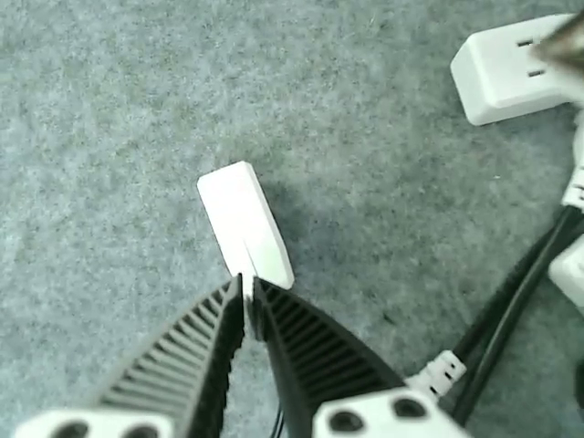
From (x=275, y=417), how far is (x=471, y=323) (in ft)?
0.274

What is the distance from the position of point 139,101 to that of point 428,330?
0.158 meters

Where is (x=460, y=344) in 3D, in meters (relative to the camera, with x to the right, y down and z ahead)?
(0.064, 0.047, 0.155)

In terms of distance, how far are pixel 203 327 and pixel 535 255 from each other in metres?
0.127

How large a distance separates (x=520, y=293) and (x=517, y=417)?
4.5cm

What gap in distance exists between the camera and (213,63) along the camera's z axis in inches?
7.35

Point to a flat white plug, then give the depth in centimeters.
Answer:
(244,222), 15.0 centimeters

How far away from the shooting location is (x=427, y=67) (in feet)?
0.567

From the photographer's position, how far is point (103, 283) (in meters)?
0.179

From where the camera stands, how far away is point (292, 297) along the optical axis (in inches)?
4.22

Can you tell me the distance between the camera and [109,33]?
196mm

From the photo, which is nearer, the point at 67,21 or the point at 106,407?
the point at 106,407

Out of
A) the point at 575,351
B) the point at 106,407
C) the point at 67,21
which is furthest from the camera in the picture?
the point at 67,21

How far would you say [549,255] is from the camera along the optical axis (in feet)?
0.505

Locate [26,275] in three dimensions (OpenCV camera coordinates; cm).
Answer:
(-11.7, 2.5, 18.4)

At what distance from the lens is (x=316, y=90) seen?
17.8 cm

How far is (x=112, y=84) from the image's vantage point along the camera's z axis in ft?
0.629

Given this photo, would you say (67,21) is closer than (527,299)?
No
